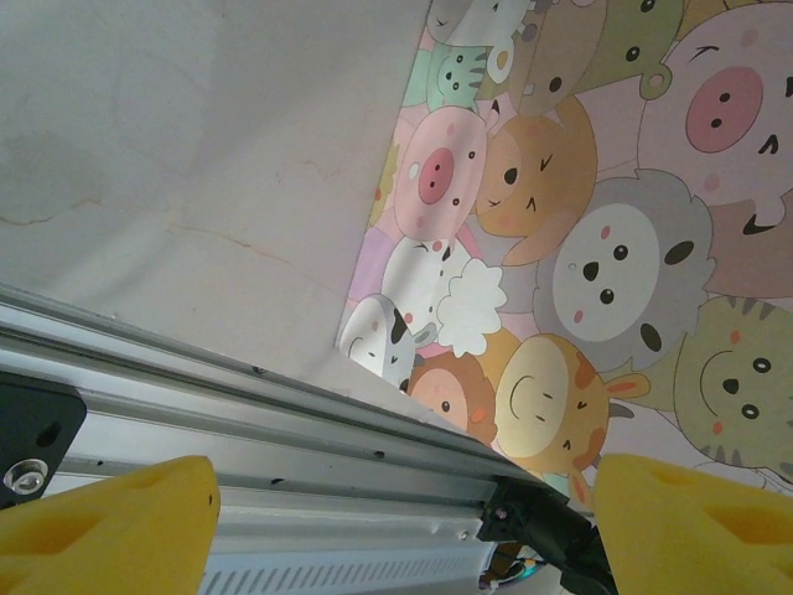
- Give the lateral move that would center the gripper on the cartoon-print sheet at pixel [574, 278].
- Right 6.5 centimetres
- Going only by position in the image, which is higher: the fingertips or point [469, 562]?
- The fingertips
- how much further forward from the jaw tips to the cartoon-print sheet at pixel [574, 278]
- 10.1 centimetres
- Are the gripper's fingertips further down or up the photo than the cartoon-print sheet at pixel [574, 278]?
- Down
